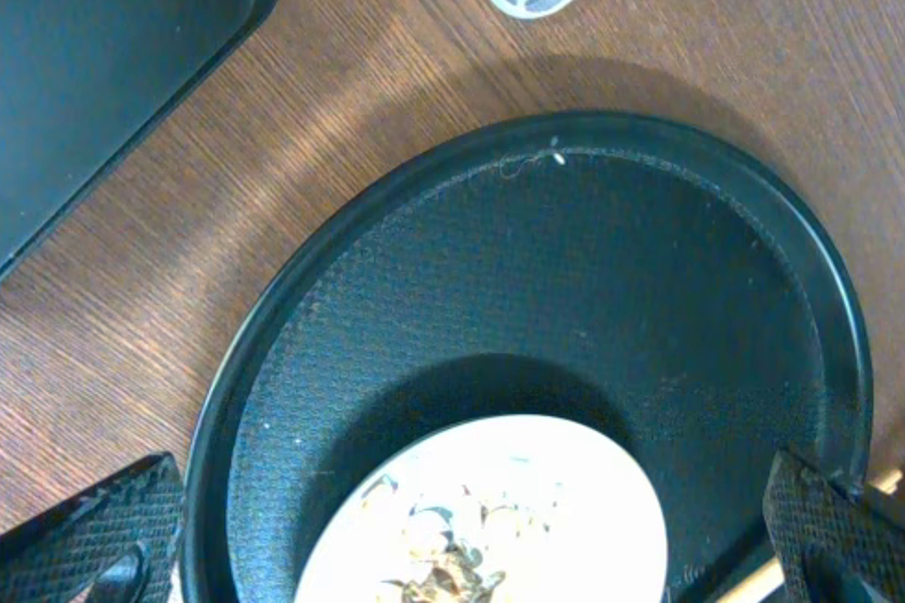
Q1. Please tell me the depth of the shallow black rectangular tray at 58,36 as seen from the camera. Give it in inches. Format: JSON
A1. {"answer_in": 8}

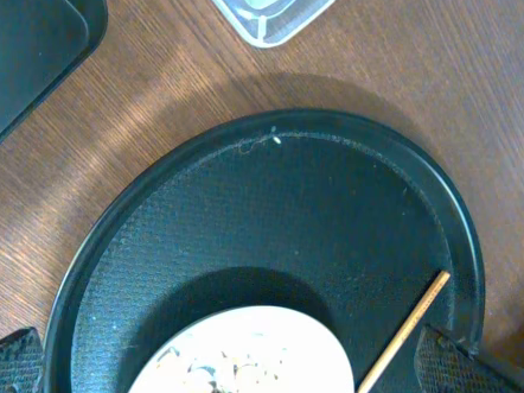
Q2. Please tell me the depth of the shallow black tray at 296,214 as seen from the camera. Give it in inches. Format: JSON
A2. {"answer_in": 11}

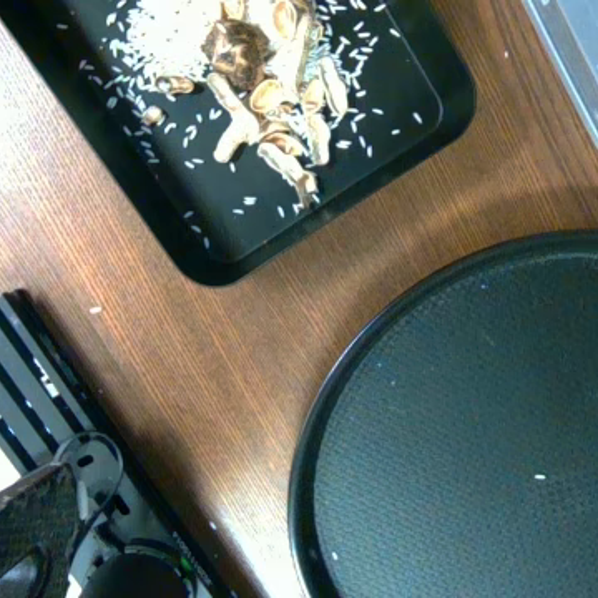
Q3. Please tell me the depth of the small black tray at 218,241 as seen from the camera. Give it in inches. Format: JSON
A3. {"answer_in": 13}

